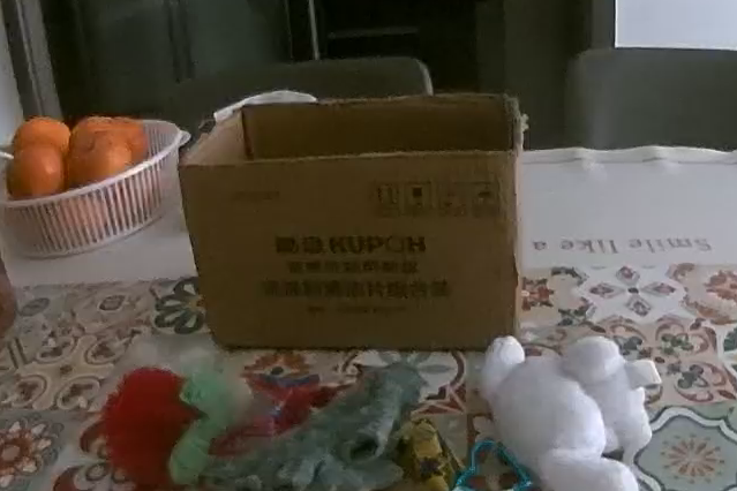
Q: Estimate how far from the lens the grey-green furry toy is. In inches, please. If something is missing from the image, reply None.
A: 13.5 inches
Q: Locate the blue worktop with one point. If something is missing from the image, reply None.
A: None
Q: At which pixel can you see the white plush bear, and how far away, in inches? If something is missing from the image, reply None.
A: x=577, y=416, 15.0 inches
